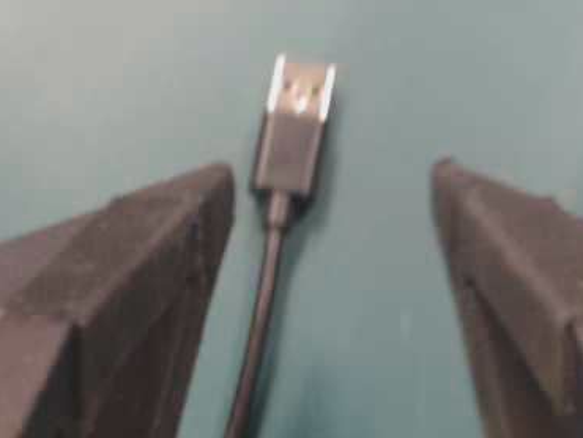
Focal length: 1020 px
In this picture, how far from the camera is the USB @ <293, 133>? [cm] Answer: 17 cm
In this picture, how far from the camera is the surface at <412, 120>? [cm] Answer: 18 cm
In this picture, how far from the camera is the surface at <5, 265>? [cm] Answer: 10 cm
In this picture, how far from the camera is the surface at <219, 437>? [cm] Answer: 17 cm
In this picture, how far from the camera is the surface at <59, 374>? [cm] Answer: 8 cm
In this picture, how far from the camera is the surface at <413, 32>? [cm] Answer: 18 cm
